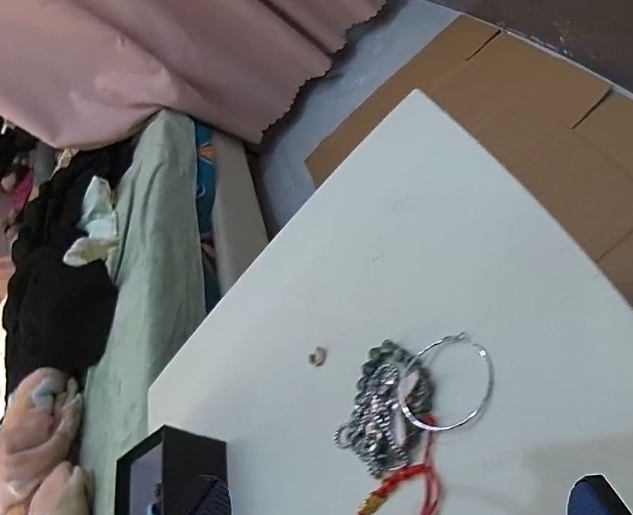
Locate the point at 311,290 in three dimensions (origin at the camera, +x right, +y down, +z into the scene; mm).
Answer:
(-4, 25, 360)

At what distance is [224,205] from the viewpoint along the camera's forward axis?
1.150 meters

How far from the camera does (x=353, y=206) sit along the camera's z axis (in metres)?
0.365

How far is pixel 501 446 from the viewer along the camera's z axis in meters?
0.189

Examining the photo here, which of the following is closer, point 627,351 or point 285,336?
point 627,351

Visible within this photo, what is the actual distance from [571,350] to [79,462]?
0.757 m

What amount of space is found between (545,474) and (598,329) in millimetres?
68

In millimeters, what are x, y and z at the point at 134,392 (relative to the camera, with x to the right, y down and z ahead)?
(-244, 166, 577)

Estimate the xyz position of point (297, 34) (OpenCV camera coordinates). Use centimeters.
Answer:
(-9.0, -76.7, 150.0)

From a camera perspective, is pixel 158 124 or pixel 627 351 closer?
pixel 627 351

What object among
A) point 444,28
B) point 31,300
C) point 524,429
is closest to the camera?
point 524,429

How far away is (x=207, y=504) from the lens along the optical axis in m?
0.092

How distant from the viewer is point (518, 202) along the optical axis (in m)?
0.245

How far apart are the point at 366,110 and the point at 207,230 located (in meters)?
0.622

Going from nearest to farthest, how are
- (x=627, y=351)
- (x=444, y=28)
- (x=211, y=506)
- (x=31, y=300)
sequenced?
(x=211, y=506) → (x=627, y=351) → (x=31, y=300) → (x=444, y=28)

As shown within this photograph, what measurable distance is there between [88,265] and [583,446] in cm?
86.4

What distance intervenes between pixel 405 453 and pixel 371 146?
25.0 cm

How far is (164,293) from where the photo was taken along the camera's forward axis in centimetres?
73.1

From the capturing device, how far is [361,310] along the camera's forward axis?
30.7 centimetres

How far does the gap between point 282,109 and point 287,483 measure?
1530 mm

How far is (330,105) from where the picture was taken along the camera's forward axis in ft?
5.144

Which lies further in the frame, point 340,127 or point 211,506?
point 340,127

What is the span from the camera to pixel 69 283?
834mm
